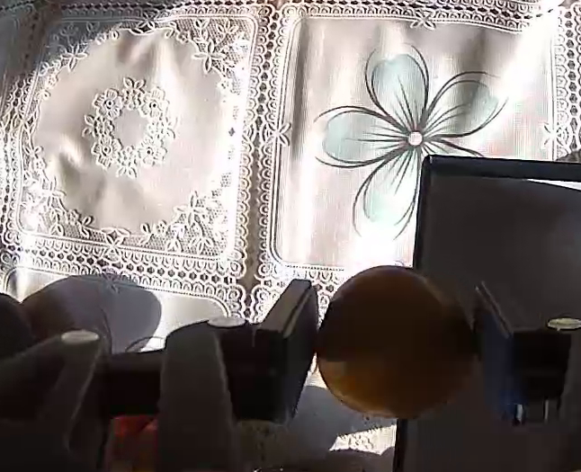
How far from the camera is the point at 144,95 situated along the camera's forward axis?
297 mm

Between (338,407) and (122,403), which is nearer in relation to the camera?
(122,403)

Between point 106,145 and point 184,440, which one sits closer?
point 184,440

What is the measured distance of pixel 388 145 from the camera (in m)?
0.265

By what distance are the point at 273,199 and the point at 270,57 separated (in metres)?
0.061

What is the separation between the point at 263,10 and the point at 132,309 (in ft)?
0.473

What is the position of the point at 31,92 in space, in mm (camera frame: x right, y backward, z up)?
(-130, -310, 66)

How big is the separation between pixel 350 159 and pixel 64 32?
6.27 inches

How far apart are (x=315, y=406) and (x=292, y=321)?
0.513ft

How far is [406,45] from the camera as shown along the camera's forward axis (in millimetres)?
266

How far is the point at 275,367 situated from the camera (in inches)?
4.08

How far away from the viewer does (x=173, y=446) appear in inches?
2.81

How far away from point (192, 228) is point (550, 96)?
15.7cm

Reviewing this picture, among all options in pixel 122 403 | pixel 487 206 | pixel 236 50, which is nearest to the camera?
pixel 122 403

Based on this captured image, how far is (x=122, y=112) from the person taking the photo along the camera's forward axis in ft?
0.981

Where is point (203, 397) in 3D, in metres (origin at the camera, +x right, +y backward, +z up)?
(-0.011, -0.081, -0.020)

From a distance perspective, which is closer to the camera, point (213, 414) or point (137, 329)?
point (213, 414)

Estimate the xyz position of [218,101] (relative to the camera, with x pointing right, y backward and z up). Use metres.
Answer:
(-0.032, -0.287, 0.057)

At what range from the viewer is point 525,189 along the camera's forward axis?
0.218 meters

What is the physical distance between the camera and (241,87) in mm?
283

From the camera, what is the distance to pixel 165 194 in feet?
0.956

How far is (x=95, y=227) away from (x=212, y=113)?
0.074 meters

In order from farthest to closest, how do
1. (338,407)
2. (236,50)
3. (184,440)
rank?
(236,50)
(338,407)
(184,440)
